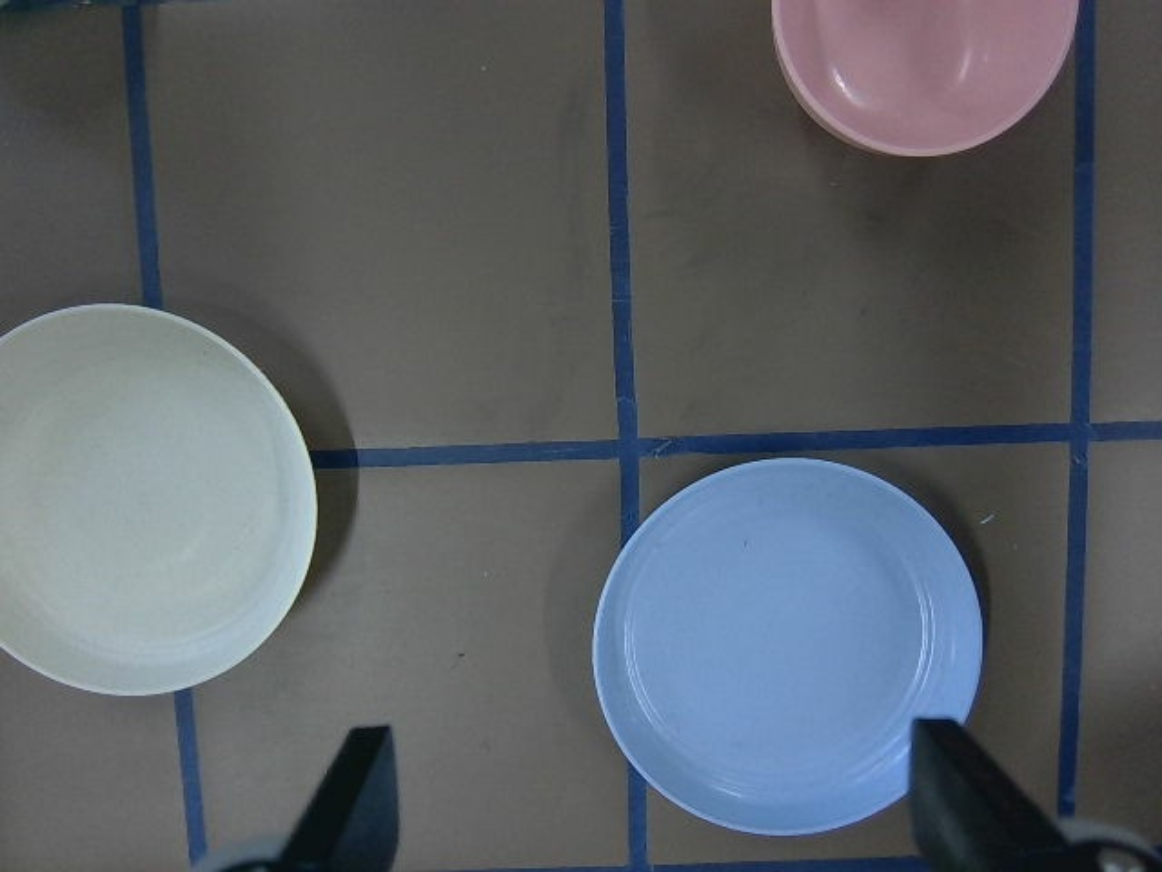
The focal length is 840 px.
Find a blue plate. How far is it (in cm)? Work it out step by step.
Pixel: (787, 645)
Edge pixels: (661, 795), (907, 496)
Apparent size = √((907 − 661)² + (795 − 496)²) = 387 px
Physical size ≈ 20.2 cm
Depth = focal length × physical size ÷ apparent size = 840 × 20.2 ÷ 387 = 43.8 cm
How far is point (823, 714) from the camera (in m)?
0.46
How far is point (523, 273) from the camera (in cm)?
44.1
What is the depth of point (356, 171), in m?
0.44
